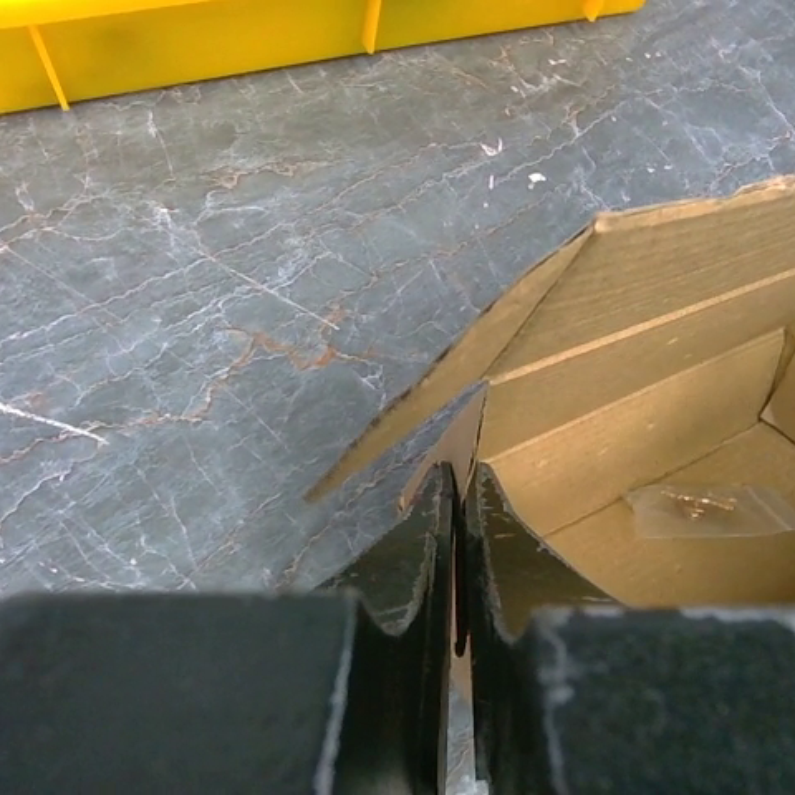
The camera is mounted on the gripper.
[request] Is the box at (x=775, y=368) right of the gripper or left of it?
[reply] right
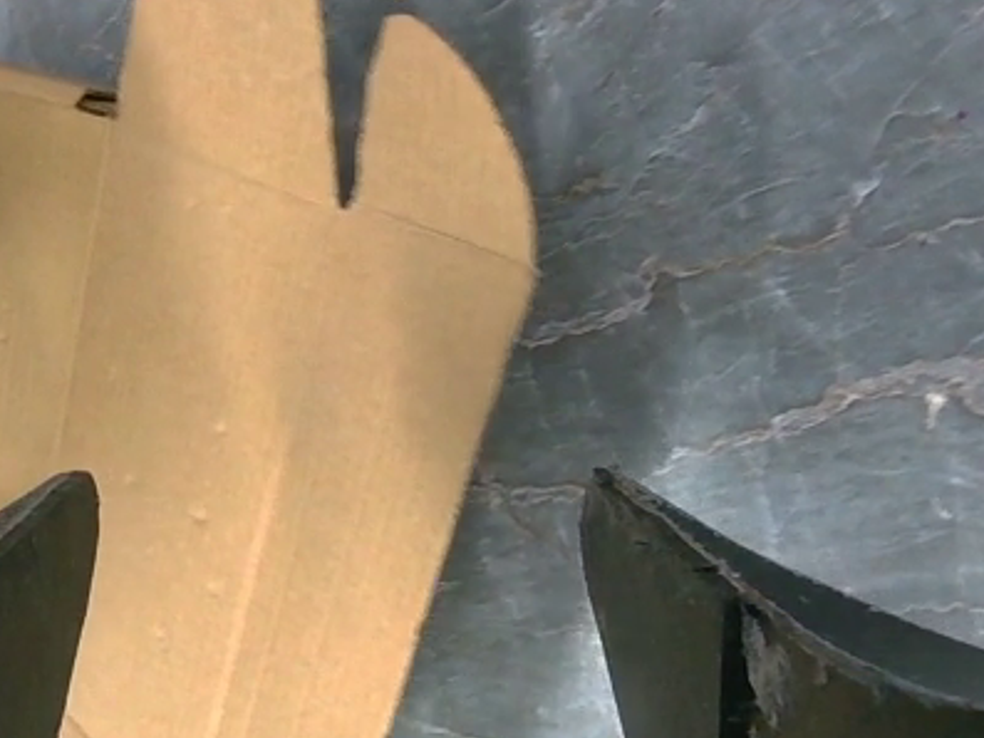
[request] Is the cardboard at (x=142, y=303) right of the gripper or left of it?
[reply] left
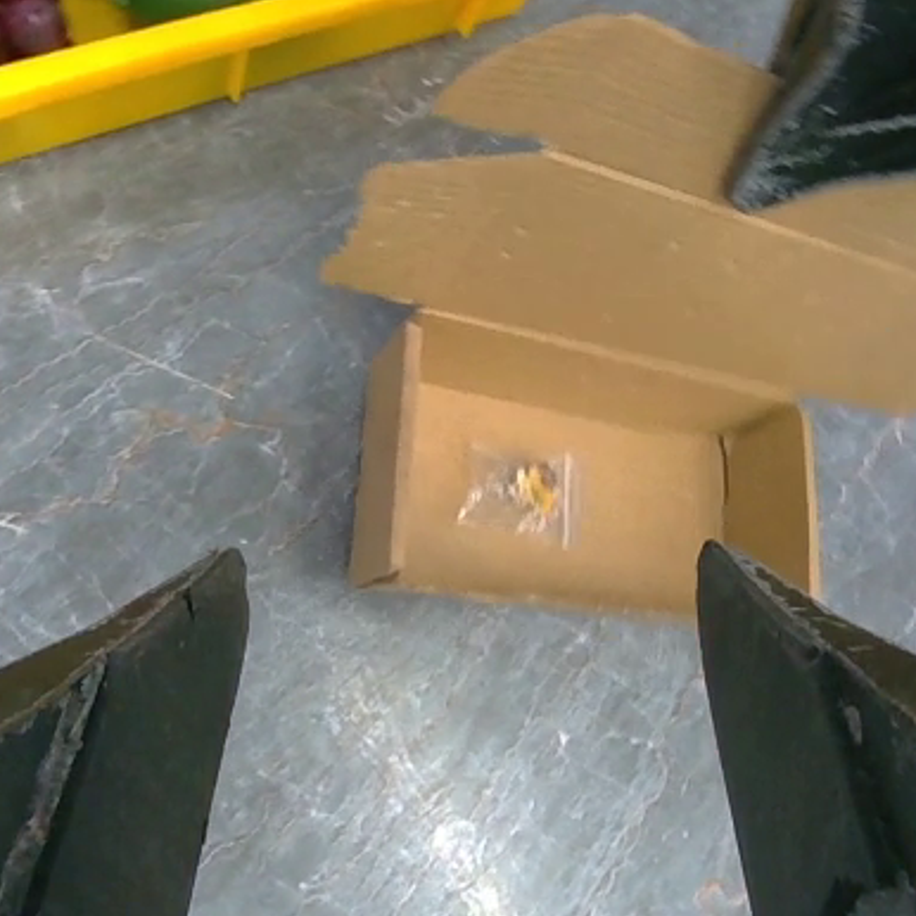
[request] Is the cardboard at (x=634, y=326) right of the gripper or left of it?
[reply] right
